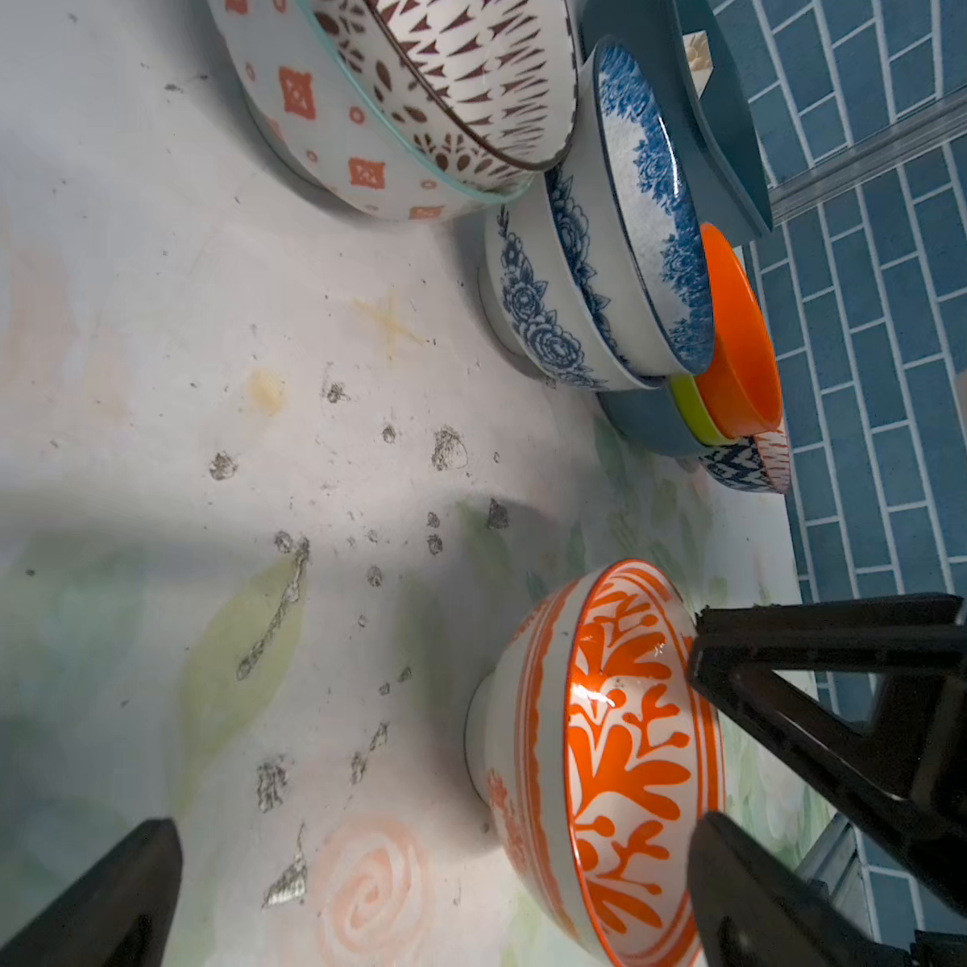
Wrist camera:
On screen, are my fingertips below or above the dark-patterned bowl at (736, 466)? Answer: below
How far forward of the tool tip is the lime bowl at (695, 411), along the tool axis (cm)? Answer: 21.3 centimeters
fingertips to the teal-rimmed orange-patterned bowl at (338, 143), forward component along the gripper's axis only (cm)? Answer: 9.8 centimeters
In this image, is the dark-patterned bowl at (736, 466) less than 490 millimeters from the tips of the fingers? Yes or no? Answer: yes
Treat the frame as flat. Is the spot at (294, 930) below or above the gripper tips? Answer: below
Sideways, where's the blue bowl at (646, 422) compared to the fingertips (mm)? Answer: right by 121 millimeters
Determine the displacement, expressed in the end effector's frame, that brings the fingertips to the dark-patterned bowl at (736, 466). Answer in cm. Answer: right by 20.8 centimeters, then down by 4.9 centimeters, then forward by 28.0 centimeters
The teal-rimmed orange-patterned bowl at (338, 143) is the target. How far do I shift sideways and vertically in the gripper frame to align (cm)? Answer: left by 2.3 centimeters, then up by 10.5 centimeters
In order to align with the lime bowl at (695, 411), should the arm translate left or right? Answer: right
